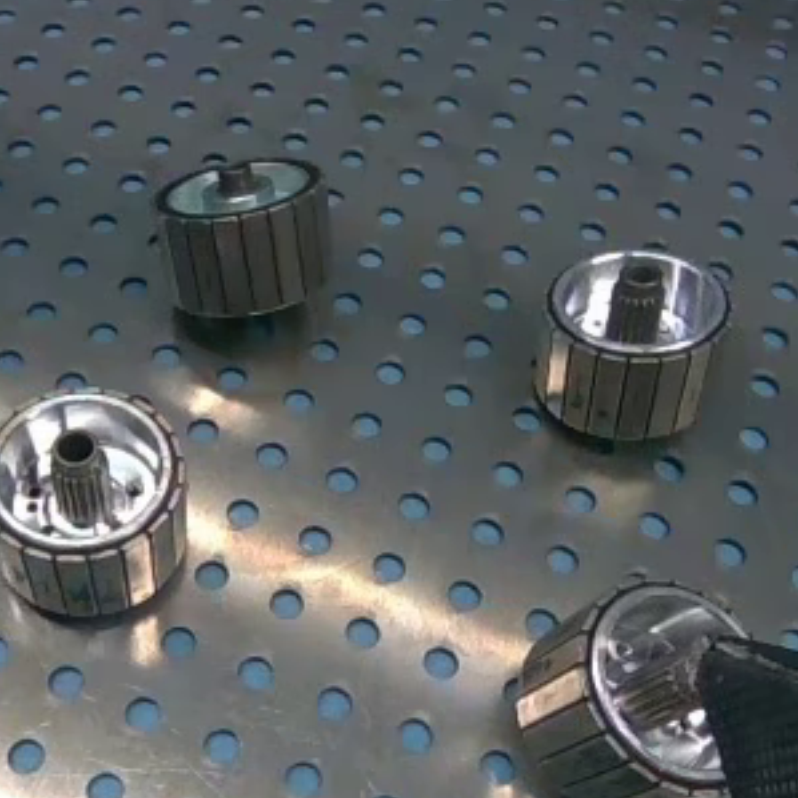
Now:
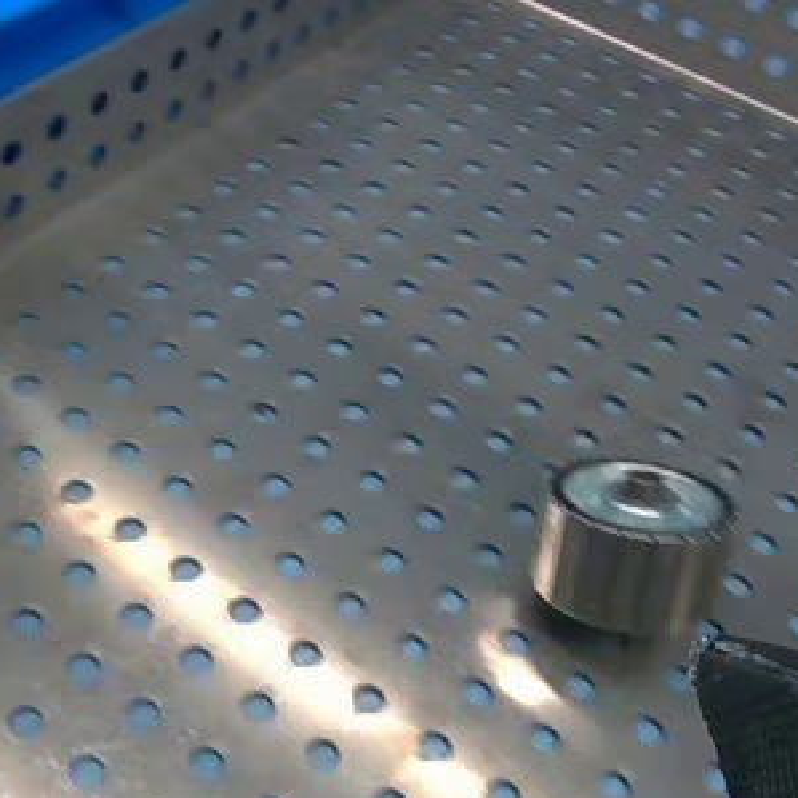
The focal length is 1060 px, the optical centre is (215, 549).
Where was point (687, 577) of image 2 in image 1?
[289, 248]
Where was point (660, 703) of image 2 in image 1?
[308, 375]
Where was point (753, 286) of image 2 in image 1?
out of view
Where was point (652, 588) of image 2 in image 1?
[262, 266]
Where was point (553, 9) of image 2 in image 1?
out of view
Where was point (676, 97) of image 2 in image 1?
out of view
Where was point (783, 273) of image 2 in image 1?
out of view
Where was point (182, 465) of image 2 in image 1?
out of view
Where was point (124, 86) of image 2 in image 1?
out of view
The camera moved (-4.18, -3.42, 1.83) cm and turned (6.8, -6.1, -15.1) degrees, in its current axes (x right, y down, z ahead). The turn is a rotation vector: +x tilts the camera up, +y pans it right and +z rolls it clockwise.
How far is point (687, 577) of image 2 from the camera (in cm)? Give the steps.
Match in image 1: (289, 248)
Lens distortion: small
Without the rotation = (289, 248) rotated by (-6.8, 6.1, 15.1) degrees = (459, 419)
Shift in x = 459 - 687 = -228 px
Pixels from centre = 459 - 215 = 244 px
Depth = (focal length × move right - pixels from centre × move ahead) / shift = (1060 × (-4.18) - 244 × 1.83) / (-228) = (-4430.8 - 446.52) / (-228) = -4877.32 / (-228) = 21.4 cm
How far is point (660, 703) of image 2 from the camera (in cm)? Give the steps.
Match in image 1: (308, 375)
Lens distortion: small
Without the rotation = (308, 375) rotated by (-6.8, 6.1, 15.1) degrees = (447, 544)
Shift in x = 447 - 660 = -213 px
Pixels from centre = 447 - 215 = 232 px
Depth = (focal length × move right - pixels from centre × move ahead) / shift = (1060 × (-4.18) - 232 × 1.83) / (-213) = (-4430.8 - 424.56) / (-213) = -4855.36 / (-213) = 22.8 cm
